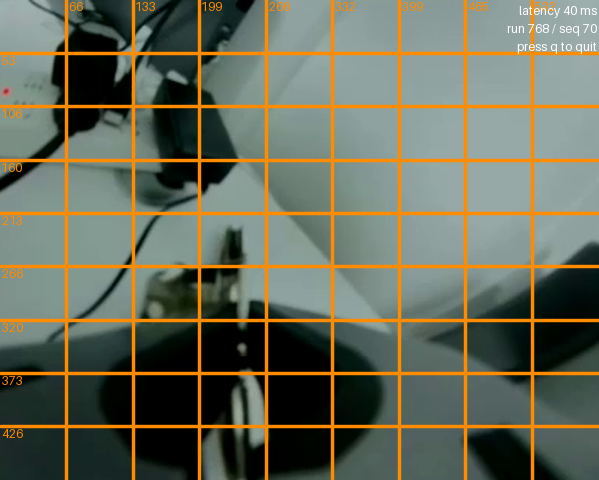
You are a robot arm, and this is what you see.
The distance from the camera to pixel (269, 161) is 345 millimeters.
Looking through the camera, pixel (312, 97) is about 279 millimeters away.
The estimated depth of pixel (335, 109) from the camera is 278 millimeters.
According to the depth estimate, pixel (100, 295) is 103 millimeters from the camera.
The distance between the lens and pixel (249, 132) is 328 millimeters.
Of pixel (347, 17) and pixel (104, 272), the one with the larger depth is pixel (347, 17).
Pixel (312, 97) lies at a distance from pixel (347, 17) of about 116 millimeters.
